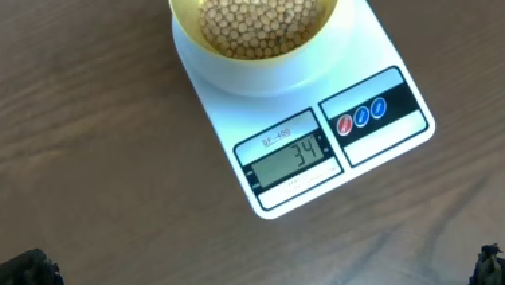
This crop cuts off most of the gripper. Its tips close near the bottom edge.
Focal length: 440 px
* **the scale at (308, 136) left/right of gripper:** right
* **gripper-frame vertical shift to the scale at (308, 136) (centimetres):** down: 7.8
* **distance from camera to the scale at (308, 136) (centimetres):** 32.9
